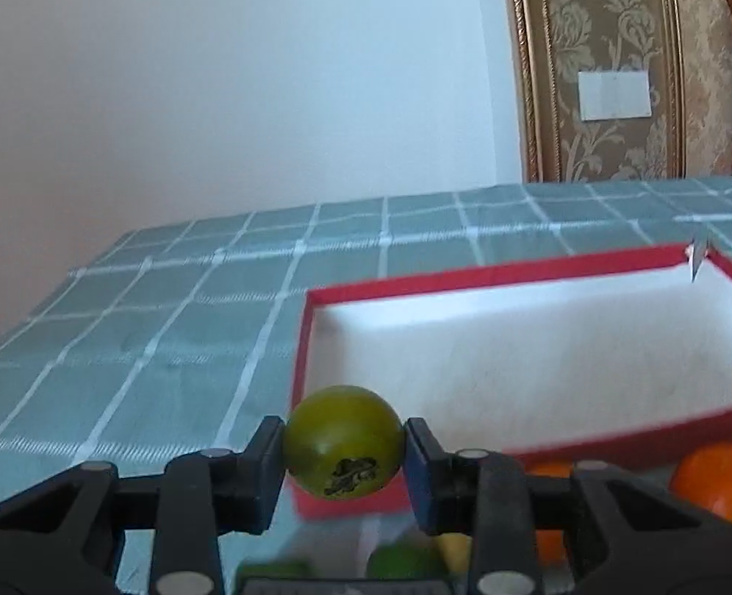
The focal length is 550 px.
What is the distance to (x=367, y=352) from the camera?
36.3 cm

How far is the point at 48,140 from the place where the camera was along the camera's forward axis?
0.782 m

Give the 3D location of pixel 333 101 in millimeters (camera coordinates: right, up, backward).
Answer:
(-53, 328, -881)

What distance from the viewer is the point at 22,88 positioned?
73.8 centimetres

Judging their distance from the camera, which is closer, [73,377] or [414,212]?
[73,377]

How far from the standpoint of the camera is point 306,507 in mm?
232

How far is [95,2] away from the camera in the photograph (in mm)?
722

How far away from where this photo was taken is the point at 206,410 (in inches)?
12.98

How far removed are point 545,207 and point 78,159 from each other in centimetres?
72.9

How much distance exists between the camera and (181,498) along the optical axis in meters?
0.083

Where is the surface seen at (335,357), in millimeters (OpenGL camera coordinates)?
(-20, -40, -362)

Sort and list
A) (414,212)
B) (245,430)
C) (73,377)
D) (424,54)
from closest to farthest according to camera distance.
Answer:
(245,430) → (73,377) → (414,212) → (424,54)

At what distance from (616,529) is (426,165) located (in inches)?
36.60

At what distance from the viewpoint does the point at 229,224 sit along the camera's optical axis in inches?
27.67

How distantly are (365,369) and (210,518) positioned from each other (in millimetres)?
270

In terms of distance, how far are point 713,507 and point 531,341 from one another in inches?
7.26

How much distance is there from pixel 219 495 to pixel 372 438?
0.043 meters

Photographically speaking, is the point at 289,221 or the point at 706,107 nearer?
the point at 289,221

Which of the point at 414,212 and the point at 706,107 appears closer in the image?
the point at 414,212

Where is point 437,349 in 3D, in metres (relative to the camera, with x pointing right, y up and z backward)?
(0.047, -0.034, -0.359)

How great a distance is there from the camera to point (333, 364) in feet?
1.163

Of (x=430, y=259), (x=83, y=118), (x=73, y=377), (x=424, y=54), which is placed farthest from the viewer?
(x=424, y=54)

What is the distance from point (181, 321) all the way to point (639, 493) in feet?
1.381
